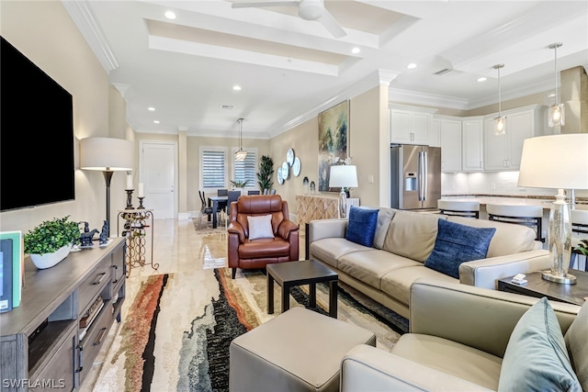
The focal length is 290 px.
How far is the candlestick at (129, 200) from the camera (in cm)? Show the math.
Opposite edges: (129, 188), (129, 209)
Real size ≈ 27.4 cm
Size in the image = 209 - 188 = 21 px
Distance = focal length * real size / size in the image = 290 * 27.4 / 21 = 378.4 cm
